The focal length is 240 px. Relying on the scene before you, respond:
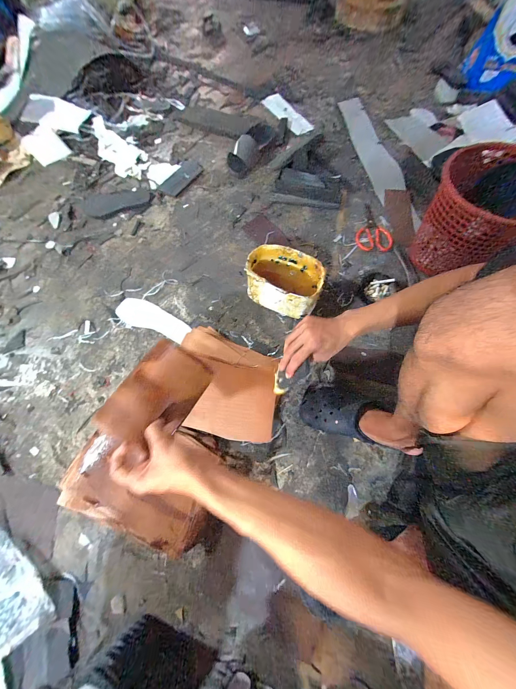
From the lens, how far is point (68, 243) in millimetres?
789

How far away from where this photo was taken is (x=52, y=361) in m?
0.639

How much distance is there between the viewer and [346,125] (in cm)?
96.0

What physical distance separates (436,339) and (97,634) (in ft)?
2.686

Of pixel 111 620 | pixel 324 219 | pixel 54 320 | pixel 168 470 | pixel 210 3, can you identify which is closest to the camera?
pixel 168 470

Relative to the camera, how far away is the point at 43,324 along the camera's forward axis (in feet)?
2.222

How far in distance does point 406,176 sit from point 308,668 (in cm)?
134.1

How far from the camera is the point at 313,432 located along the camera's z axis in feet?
1.906

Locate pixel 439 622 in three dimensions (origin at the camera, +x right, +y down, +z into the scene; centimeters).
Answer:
(15.0, 22.9, 19.5)

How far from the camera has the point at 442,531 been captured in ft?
1.196

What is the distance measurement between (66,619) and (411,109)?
1.908 m

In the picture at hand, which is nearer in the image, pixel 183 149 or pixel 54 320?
pixel 54 320

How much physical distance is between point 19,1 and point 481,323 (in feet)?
7.242

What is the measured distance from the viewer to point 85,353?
0.649 meters

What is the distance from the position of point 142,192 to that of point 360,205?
77.5 centimetres

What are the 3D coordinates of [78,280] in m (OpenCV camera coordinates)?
(-0.562, -0.200, 0.738)

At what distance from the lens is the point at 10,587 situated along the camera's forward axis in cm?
48.5

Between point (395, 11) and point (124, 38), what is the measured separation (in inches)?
55.84

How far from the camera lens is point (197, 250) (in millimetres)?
771

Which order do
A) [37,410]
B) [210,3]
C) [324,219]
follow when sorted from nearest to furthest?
[37,410] < [324,219] < [210,3]

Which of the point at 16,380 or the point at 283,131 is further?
the point at 283,131

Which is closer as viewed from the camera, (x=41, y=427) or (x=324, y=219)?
(x=41, y=427)

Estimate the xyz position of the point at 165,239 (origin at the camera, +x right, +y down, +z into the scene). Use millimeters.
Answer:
(-311, -354, 794)
